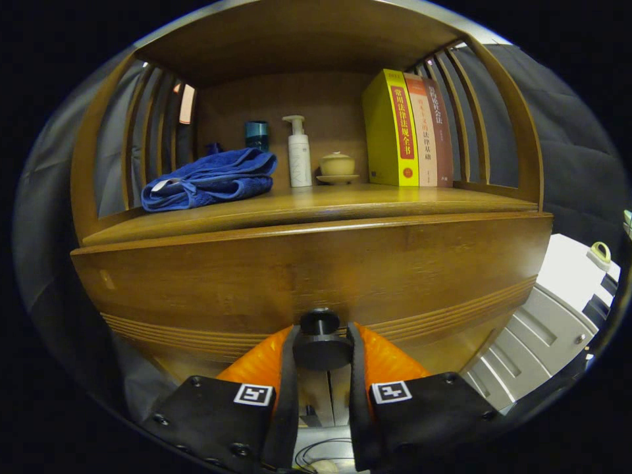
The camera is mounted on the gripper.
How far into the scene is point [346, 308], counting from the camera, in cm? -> 14.8 cm
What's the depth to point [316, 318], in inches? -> 5.6 in
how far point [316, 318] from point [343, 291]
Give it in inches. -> 1.2 in
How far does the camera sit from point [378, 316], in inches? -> 6.0 in
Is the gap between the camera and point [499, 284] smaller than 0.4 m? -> yep
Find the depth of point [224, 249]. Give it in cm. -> 12.8 cm
